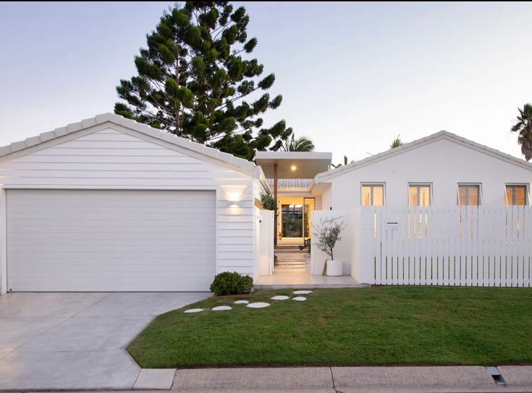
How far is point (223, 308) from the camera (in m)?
6.39
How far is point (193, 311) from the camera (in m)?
6.34
